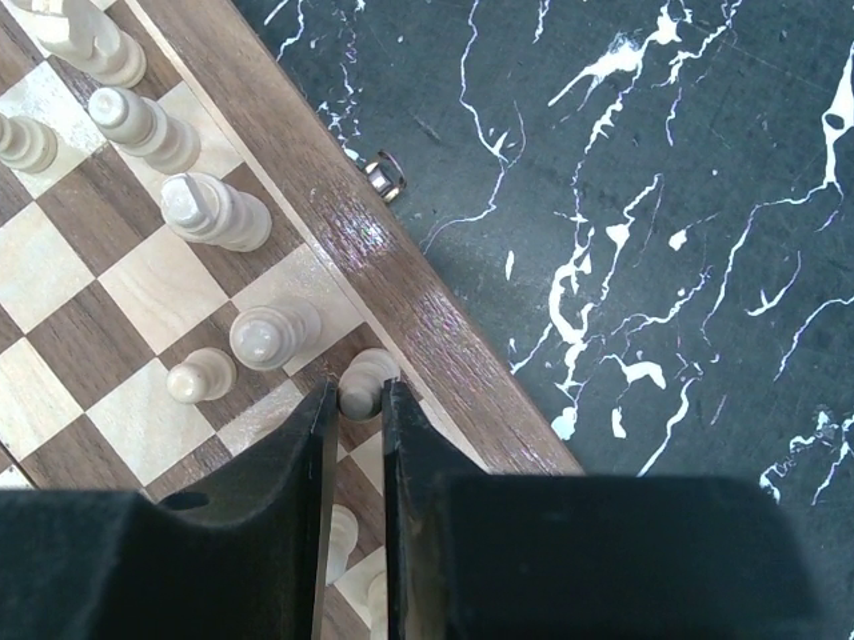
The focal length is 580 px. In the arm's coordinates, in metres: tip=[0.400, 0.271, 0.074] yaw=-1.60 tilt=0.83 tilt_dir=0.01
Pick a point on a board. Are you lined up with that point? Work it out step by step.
Board: at (20, 299)
Where the gripper would land if lowered straight down: (365, 381)
Offset right in the picture ~ -0.109 m
Offset up in the picture ~ 0.026 m
Picture right, in the arm's axes = (cos(yaw), sin(yaw)) = (cos(-1.60), sin(-1.60)) = (-0.029, -1.000)
Picture up, in the arm's axes = (-sin(yaw), cos(yaw)) = (1.000, -0.029)
Move = offset right * picture right + offset up * picture up = -0.109 * (-0.029, -1.000) + 0.026 * (1.000, -0.029) = (0.029, 0.108) m
New position = tip + move = (0.400, 0.271) + (0.029, 0.108) = (0.429, 0.379) m
Distance to move = sqrt(0.029**2 + 0.108**2) = 0.112 m
Lined up (within 0.02 m)? 0.112 >= 0.02, so no
